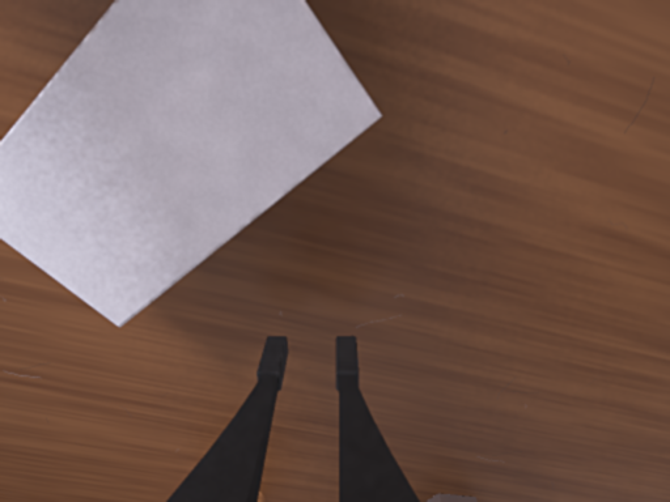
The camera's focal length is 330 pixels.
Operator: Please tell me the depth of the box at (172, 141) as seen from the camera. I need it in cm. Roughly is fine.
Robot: about 7 cm
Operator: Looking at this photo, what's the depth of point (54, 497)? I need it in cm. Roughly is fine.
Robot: about 19 cm
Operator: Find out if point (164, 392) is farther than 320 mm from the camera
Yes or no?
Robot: no
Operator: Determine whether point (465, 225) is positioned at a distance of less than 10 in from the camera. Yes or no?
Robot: yes
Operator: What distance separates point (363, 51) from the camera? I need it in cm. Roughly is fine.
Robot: about 10 cm
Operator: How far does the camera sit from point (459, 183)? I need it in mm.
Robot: about 112 mm
